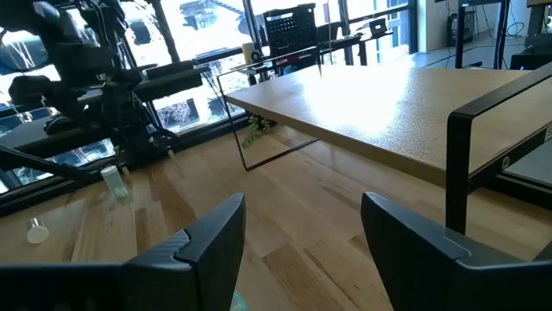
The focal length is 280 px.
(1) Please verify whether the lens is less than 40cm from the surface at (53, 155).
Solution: No
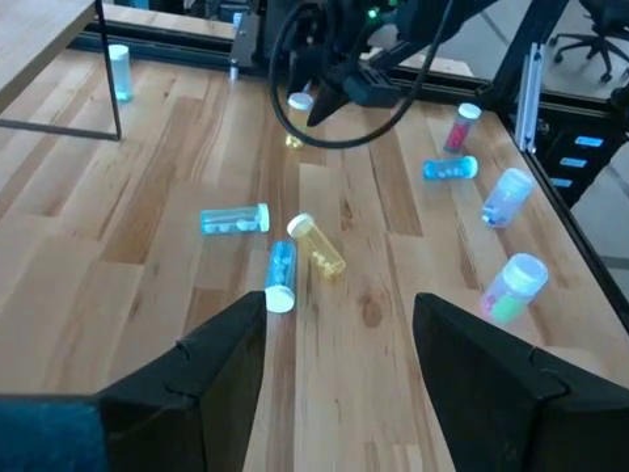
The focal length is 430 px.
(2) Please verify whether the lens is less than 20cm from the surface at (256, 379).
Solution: Yes
